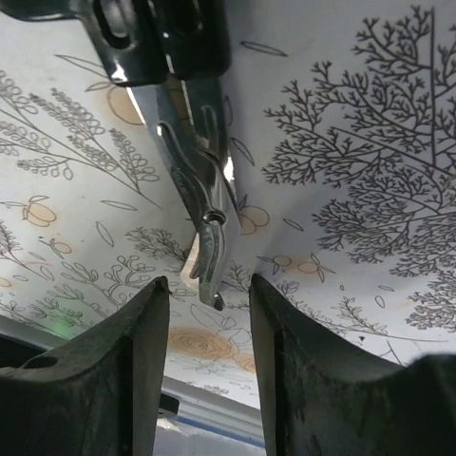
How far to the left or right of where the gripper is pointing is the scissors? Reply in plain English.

With respect to the gripper tips, the lateral displacement of the scissors is 8 mm to the left.

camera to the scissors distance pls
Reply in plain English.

The scissors lies at roughly 76 mm from the camera.

